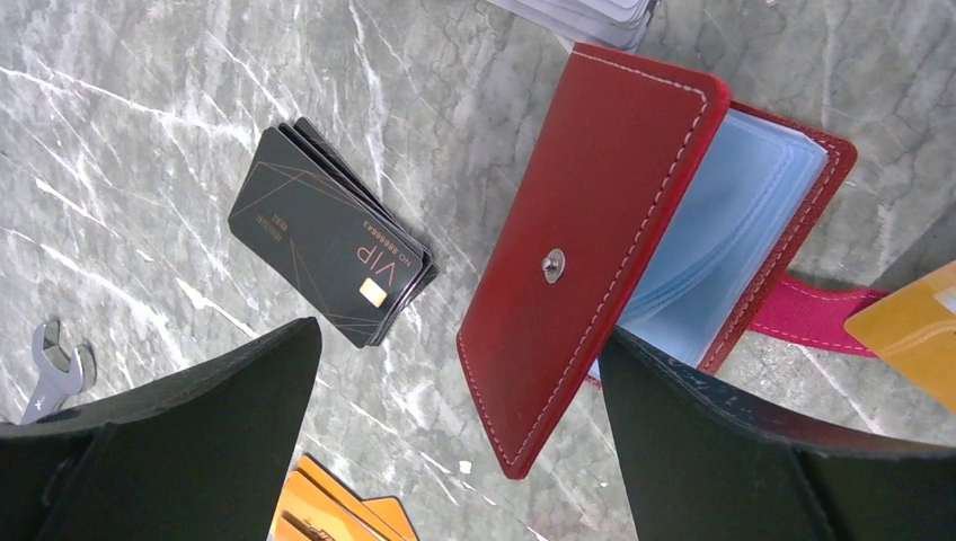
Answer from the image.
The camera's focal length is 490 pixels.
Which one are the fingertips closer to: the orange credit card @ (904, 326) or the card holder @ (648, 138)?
My pick is the card holder.
